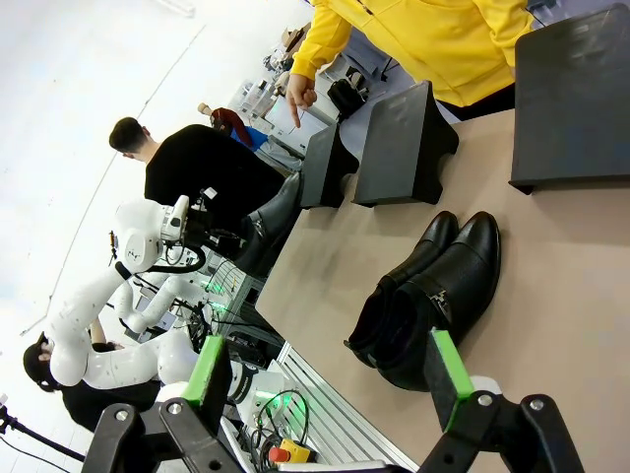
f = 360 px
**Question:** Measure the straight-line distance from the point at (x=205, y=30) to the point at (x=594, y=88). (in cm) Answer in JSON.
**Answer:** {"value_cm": 528.8}

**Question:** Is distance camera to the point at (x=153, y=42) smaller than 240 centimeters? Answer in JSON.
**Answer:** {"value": false}

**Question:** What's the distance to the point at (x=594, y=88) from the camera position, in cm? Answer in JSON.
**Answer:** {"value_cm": 30.2}

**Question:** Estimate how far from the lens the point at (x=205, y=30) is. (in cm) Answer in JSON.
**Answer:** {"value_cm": 430.0}

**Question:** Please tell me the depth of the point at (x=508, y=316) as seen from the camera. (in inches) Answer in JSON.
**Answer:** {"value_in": 15.6}

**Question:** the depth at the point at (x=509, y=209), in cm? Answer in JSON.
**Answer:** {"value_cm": 47.4}

